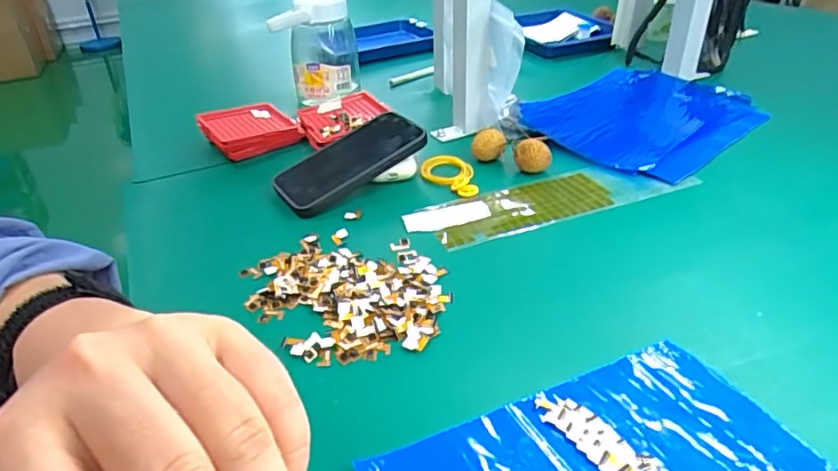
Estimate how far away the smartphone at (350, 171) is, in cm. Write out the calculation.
Opposite edges: (284, 202), (416, 124)
Physical size parallel to the image plane ~ 16.1 cm
Size in pixels = sqrt((416 - 284)**2 + (202 - 124)**2) = 153 px
Focal length ~ 540 px
Distance = focal length * physical size / size in pixels = 540 * 16.1 / 153 = 56.8 cm
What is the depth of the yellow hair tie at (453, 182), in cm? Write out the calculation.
Opposite edges: (421, 164), (479, 192)
Physical size parallel to the image plane ~ 6.8 cm
Size in pixels = sqrt((479 - 421)**2 + (192 - 164)**2) = 64 px
Distance = focal length * physical size / size in pixels = 540 * 6.8 / 64 = 57.4 cm
